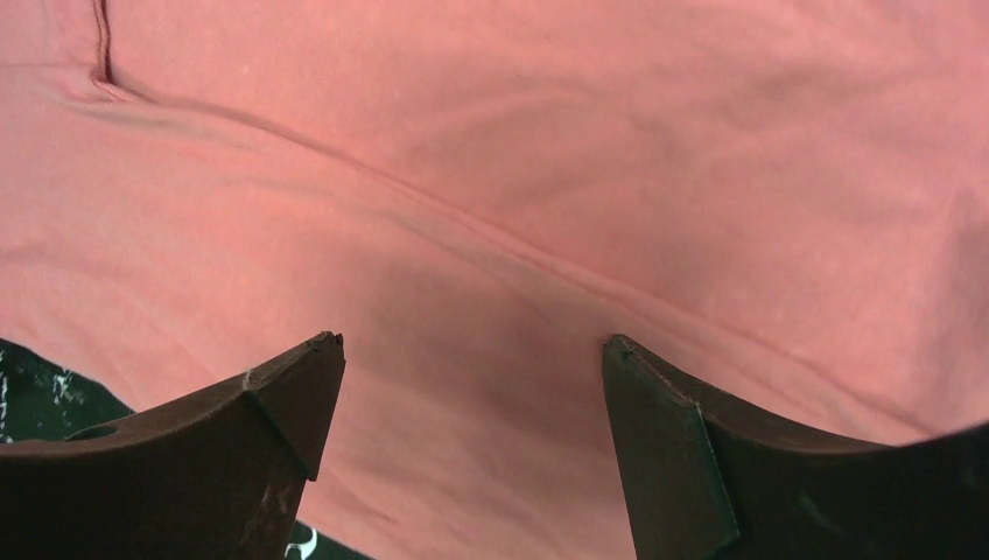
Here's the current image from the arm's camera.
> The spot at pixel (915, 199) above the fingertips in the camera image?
Yes.
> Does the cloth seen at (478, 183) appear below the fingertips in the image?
No.
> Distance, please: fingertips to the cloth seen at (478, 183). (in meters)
~0.049 m.
